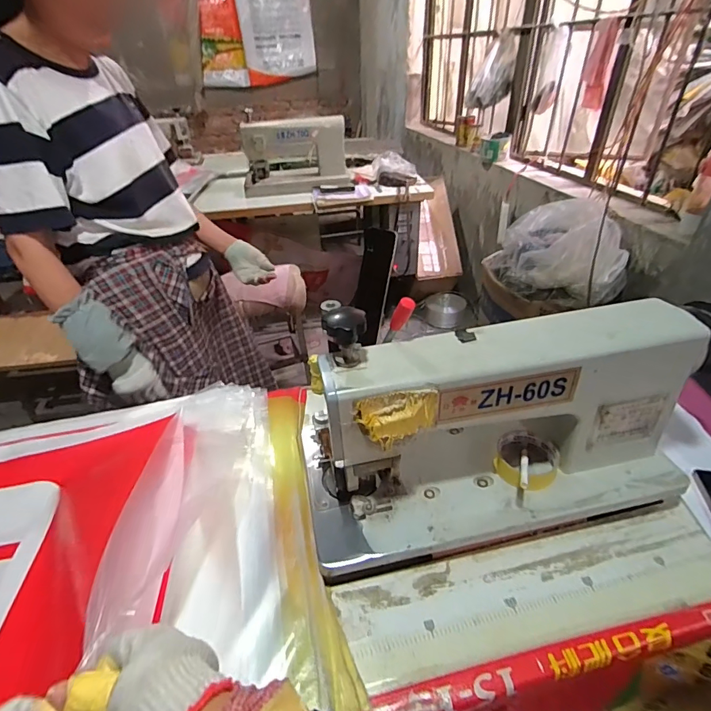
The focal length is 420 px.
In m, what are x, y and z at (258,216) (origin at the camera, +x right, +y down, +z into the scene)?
(-0.475, -0.680, 2.072)

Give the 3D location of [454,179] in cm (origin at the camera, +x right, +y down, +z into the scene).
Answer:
(57.8, -102.3, 246.4)

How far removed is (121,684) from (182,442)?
13.39 inches

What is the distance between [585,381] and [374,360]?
24.6 cm

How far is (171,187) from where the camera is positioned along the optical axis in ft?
2.979

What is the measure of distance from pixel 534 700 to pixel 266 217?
201.0 cm

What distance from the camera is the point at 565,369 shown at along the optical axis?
0.474 m

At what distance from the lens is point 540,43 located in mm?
1819

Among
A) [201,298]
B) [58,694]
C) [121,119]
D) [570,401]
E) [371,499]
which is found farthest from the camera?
[201,298]

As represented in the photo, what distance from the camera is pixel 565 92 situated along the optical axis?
1727mm

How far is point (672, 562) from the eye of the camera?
1.739ft

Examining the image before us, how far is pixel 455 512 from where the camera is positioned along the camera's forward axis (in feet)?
1.771

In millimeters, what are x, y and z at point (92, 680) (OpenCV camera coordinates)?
(-195, 241, 314)

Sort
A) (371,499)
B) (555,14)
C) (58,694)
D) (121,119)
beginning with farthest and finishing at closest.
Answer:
(555,14), (121,119), (371,499), (58,694)

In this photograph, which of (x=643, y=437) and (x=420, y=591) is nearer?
(x=420, y=591)

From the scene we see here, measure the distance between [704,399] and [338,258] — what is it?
6.034ft

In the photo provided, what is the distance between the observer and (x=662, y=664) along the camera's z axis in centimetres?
64.1

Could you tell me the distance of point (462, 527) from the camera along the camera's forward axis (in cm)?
52.4

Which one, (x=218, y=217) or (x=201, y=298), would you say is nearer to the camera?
(x=201, y=298)

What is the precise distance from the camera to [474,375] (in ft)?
1.471

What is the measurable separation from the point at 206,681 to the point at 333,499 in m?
0.268

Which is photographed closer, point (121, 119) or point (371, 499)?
point (371, 499)

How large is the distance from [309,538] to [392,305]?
6.756 feet
